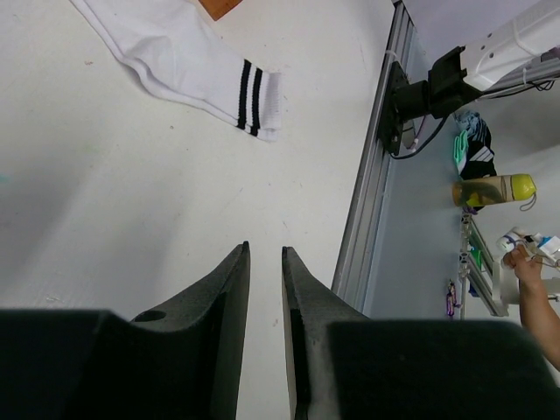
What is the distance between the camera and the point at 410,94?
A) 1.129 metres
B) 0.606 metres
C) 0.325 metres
B)
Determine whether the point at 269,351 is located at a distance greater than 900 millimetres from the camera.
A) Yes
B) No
B)
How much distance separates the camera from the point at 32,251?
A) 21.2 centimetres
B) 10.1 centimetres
A)
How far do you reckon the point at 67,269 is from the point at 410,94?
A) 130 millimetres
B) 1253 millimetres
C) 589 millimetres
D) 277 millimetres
C)
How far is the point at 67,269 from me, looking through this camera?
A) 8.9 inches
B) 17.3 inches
A)
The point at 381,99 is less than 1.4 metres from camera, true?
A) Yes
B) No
A)
